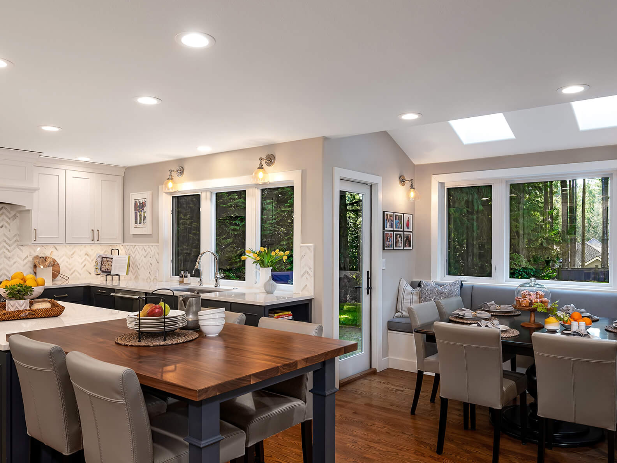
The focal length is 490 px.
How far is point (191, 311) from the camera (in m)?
2.682
